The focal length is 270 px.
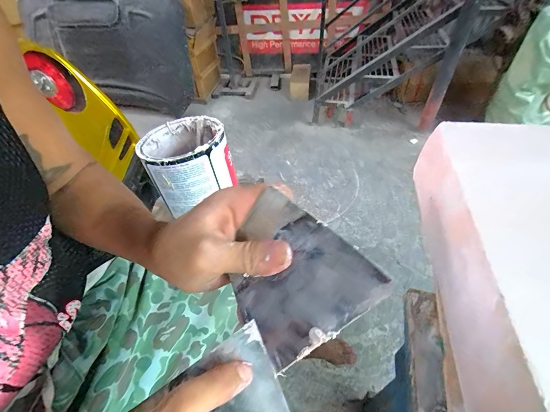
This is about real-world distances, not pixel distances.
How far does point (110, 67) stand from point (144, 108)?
39.3 centimetres

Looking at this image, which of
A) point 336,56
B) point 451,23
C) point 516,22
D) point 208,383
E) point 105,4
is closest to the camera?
point 208,383

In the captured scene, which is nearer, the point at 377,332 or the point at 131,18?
the point at 377,332

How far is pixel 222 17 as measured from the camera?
7.879 feet

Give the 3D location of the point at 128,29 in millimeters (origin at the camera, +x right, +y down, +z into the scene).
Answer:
(-1155, -1389, 2139)

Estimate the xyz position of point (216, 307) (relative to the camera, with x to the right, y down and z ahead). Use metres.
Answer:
(-0.080, 0.141, 0.375)

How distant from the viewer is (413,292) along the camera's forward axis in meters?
0.417

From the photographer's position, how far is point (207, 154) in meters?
0.484

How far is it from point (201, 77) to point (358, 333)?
2486 millimetres

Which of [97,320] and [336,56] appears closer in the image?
[97,320]

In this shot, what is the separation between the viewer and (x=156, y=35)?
213.8 cm

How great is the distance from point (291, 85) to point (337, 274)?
283.0cm

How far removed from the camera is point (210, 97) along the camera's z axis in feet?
8.692

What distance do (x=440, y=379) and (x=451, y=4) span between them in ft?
7.665

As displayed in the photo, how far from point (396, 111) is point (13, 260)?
2656 millimetres

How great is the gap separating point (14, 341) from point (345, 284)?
27.0 cm

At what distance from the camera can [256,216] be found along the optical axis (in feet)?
0.667

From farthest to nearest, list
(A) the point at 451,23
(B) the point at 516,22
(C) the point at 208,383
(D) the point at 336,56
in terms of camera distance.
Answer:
(D) the point at 336,56
(A) the point at 451,23
(B) the point at 516,22
(C) the point at 208,383

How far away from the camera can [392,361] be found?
99.8cm

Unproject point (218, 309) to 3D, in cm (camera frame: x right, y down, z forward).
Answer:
(-7.7, 14.3, 37.5)

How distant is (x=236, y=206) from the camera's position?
197 mm

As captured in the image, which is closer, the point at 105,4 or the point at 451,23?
the point at 451,23

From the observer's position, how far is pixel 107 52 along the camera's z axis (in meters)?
2.206
